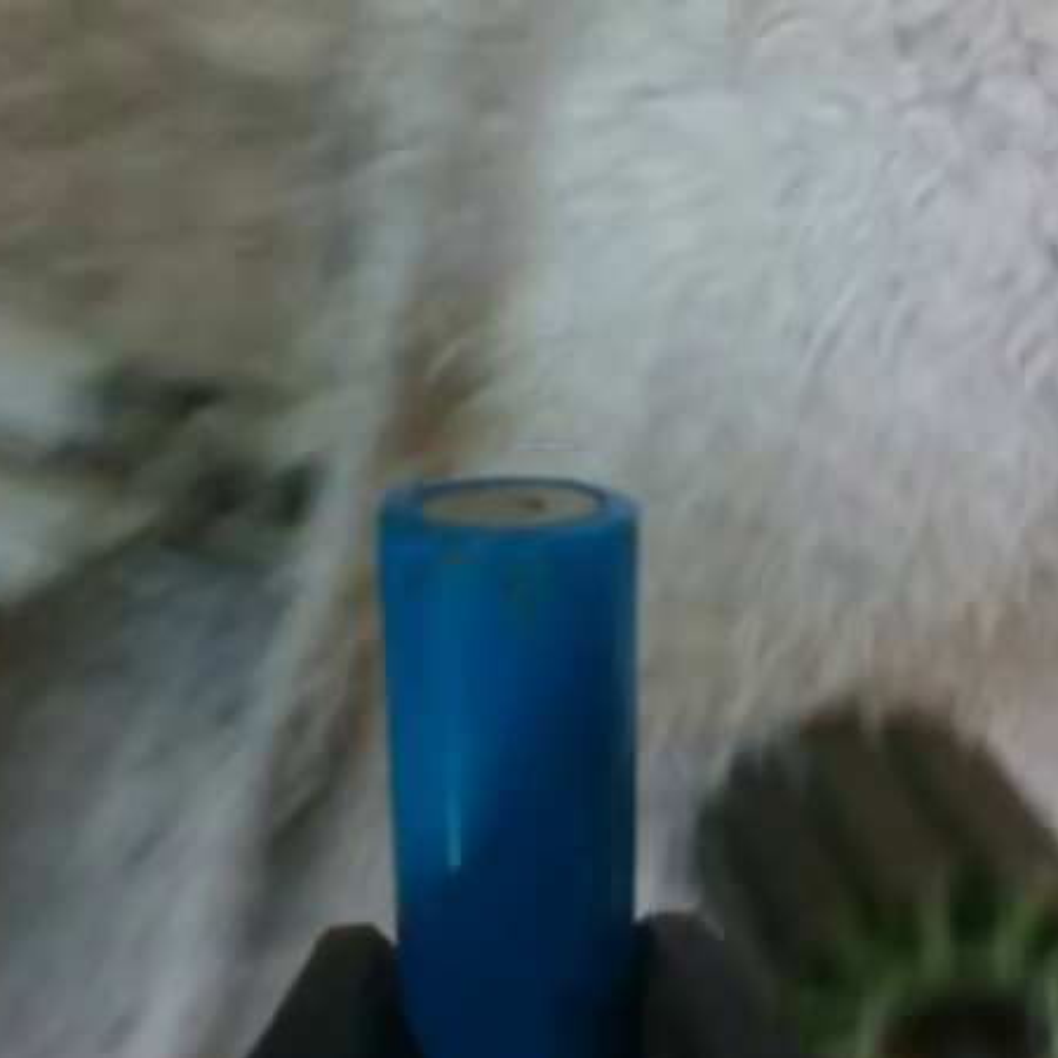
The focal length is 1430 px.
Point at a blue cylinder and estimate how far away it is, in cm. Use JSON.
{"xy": [509, 574], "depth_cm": 7.8}
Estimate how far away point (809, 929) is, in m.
0.137
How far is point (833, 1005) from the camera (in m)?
0.137
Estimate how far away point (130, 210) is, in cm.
14.0
